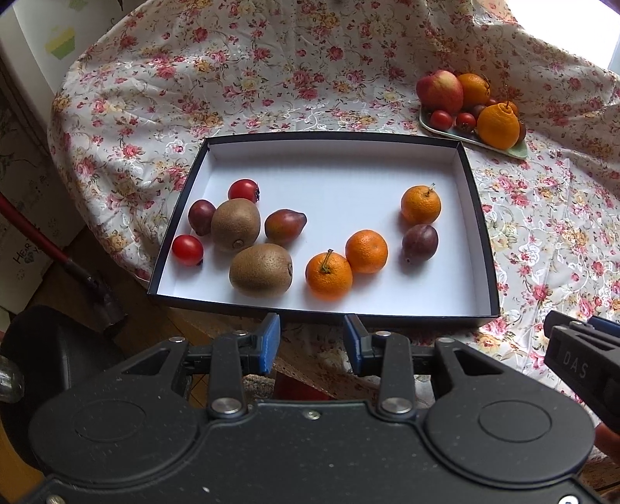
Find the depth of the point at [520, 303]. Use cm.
23.9 centimetres
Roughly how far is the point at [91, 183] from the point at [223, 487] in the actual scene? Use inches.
16.2 inches
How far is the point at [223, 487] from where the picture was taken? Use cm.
3.6 centimetres
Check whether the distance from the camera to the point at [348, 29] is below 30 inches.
yep
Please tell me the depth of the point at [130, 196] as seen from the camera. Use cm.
34.6 centimetres
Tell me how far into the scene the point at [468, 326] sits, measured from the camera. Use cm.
22.3 centimetres
